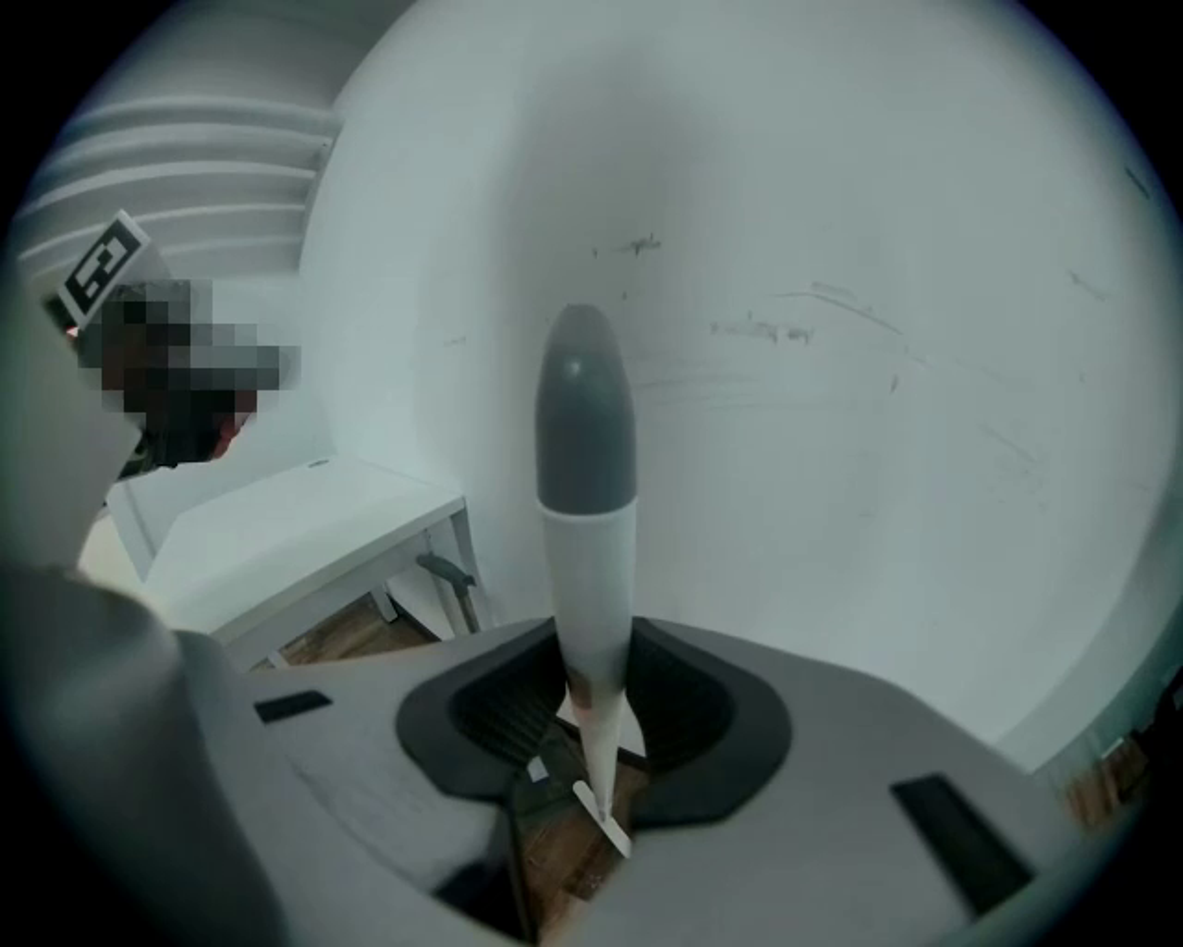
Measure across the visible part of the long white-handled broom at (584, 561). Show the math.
Real span ≈ 2.5 cm
Endpoints: (547, 562), (634, 560)
Span in the image = √((634 - 547)² + (562 - 560)²) = 87 px
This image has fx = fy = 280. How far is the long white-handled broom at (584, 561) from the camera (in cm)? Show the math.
Depth = focal length · real span / span in the image = 280 · 2.5 / 87 = 8.0 cm
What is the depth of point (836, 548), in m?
0.22
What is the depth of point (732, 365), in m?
0.22
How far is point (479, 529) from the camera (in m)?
0.48
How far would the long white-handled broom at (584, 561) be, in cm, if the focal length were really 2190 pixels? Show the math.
Depth = focal length · real span / span in the image = 2190 · 2.5 / 87 = 62.9 cm
